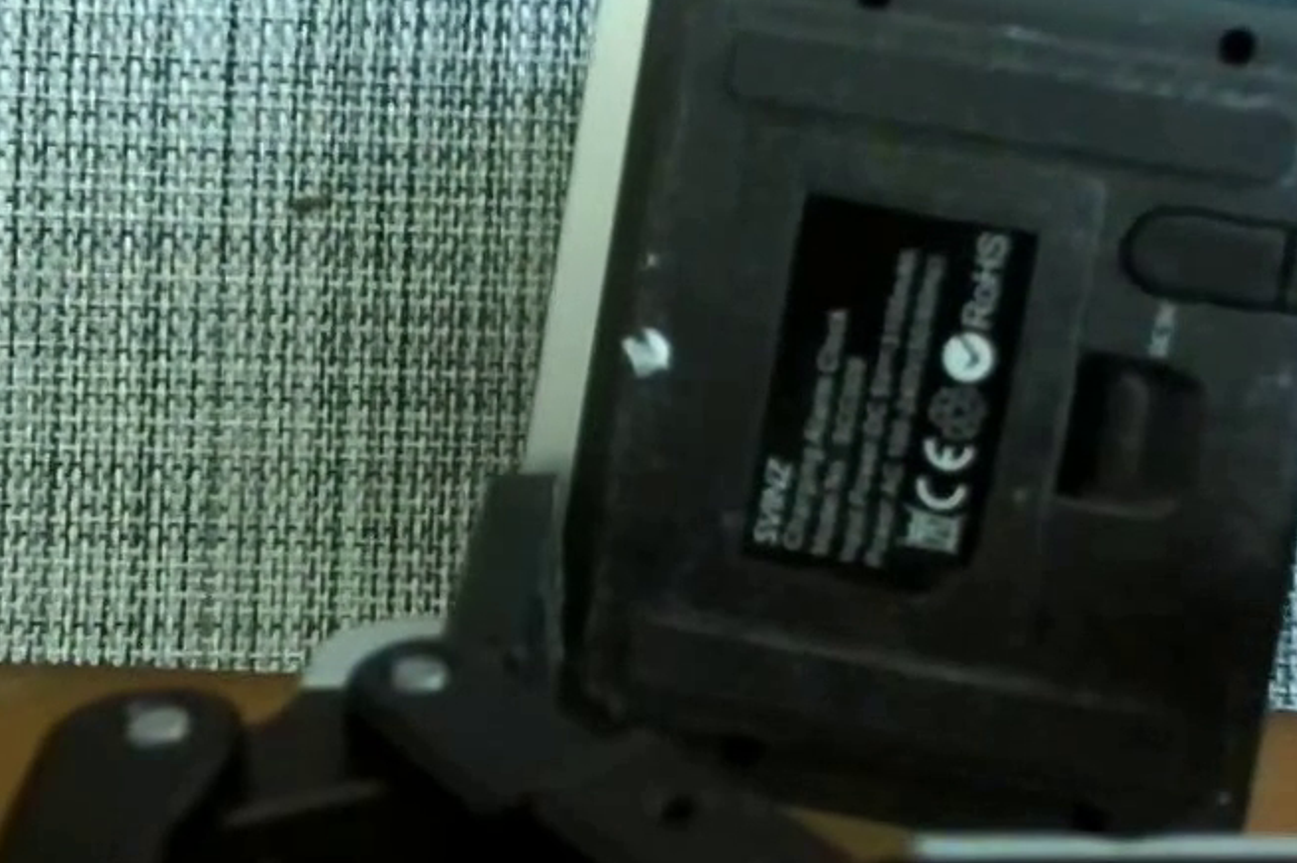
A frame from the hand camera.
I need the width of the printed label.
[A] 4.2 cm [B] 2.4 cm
B
